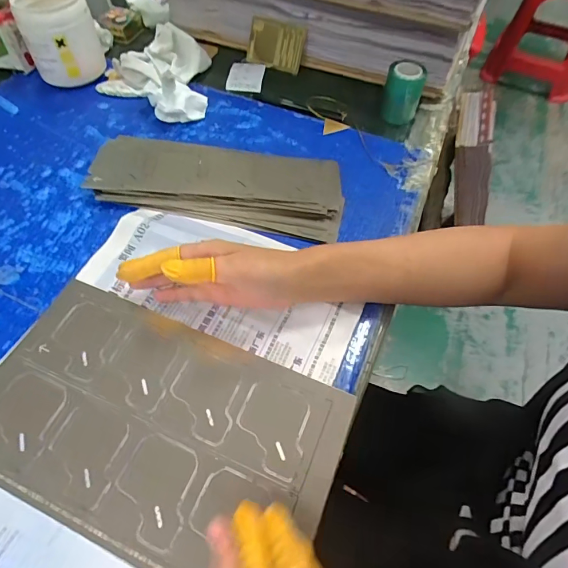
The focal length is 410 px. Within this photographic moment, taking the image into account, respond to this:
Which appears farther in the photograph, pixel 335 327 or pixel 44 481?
pixel 335 327

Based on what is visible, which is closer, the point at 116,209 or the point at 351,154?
the point at 116,209

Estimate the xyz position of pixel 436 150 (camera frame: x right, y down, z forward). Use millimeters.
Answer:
(200, -177, 547)

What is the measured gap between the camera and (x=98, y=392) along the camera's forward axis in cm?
34.8

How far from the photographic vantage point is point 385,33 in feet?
1.806

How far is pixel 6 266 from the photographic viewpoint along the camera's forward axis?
0.415 m

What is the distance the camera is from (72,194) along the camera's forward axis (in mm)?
471

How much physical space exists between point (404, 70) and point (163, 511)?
1.812ft

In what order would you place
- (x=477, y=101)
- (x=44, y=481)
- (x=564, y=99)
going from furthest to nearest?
(x=564, y=99) > (x=477, y=101) > (x=44, y=481)

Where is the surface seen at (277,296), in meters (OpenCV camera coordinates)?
(-0.006, 0.010, 0.357)

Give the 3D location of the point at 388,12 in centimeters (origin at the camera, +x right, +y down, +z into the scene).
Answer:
(13.3, -34.6, 52.3)

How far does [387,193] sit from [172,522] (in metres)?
0.399

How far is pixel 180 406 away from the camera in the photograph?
346 millimetres

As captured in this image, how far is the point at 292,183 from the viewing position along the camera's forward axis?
0.476 meters

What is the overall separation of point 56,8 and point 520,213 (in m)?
1.516

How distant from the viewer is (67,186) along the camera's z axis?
0.479m

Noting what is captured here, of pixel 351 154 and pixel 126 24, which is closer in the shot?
pixel 351 154

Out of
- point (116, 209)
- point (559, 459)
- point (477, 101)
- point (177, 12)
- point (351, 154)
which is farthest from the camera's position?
point (477, 101)

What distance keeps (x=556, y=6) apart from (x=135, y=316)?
213.0cm

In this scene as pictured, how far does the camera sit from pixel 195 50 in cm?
59.5

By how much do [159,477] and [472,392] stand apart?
99.8 cm

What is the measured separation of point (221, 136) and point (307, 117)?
0.402 feet

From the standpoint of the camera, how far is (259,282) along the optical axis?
33.6 centimetres
